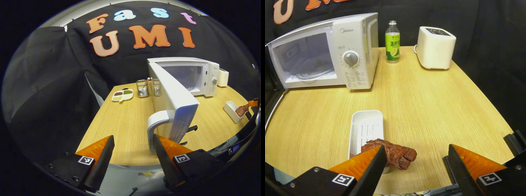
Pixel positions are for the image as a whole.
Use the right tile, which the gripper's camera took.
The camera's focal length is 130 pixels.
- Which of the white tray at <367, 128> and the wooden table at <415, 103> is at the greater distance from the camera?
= wooden table
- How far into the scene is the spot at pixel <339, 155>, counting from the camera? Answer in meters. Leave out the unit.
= 0.218
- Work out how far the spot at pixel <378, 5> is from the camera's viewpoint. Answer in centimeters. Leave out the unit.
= 51.4
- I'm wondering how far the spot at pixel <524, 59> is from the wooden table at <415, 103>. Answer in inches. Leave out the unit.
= 23.9
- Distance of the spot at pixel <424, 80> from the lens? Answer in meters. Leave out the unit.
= 0.405
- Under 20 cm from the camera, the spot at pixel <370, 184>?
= Yes.
